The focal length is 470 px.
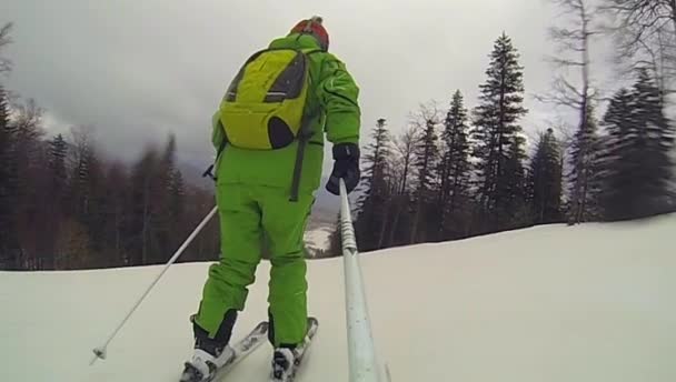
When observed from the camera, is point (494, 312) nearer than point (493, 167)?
Yes

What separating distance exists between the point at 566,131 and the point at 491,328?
15.3 m

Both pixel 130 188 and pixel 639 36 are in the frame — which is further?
pixel 130 188

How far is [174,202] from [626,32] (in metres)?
21.8

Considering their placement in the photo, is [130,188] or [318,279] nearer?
[318,279]

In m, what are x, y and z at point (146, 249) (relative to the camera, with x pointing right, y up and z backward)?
(-9.57, -2.91, -23.38)

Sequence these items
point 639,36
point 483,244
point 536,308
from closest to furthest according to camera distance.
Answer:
point 536,308 < point 483,244 < point 639,36

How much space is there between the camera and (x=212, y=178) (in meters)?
2.14

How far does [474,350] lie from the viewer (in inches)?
79.1

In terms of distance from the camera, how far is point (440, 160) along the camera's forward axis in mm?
23328

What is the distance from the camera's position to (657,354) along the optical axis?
1802 millimetres

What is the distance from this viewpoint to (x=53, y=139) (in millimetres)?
24484

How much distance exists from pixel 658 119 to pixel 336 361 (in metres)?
12.4

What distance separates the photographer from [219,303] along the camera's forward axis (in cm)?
187

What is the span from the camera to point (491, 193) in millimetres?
21484

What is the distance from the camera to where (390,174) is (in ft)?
78.8

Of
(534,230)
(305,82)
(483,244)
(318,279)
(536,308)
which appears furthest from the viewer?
(534,230)

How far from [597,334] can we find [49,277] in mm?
3959

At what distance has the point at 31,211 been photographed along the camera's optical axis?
67.9 feet

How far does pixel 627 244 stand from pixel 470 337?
11.2 ft

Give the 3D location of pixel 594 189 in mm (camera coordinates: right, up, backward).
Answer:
(8368, 54, -15289)

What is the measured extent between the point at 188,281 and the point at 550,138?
22.8 m

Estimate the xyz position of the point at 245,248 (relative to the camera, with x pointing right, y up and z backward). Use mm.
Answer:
(-380, -234, -1917)
